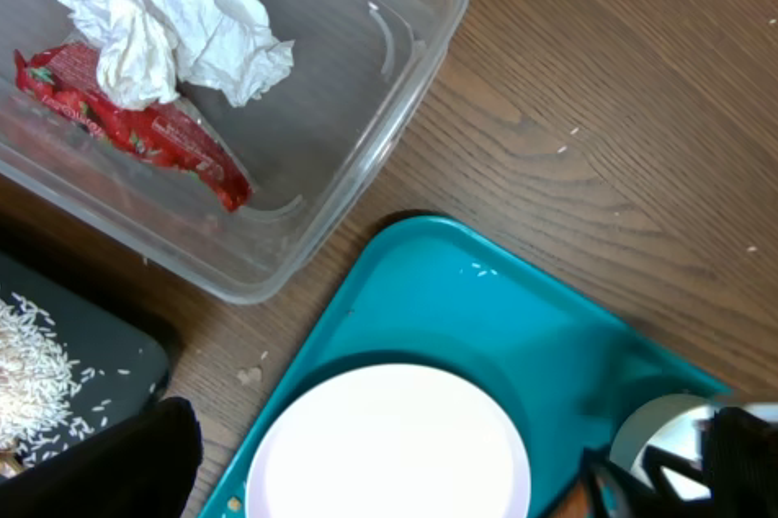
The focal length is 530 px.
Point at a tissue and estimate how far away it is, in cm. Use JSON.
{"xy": [167, 10], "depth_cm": 27.1}
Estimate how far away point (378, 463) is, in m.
0.361
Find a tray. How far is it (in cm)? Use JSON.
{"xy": [443, 304], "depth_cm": 35.8}
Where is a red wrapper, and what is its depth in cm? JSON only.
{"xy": [156, 133], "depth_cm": 28.7}
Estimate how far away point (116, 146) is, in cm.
29.0
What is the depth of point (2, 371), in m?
0.316
